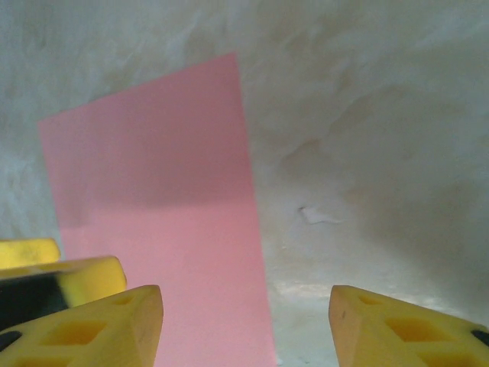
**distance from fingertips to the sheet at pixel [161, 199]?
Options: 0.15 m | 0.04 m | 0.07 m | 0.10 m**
0.10 m

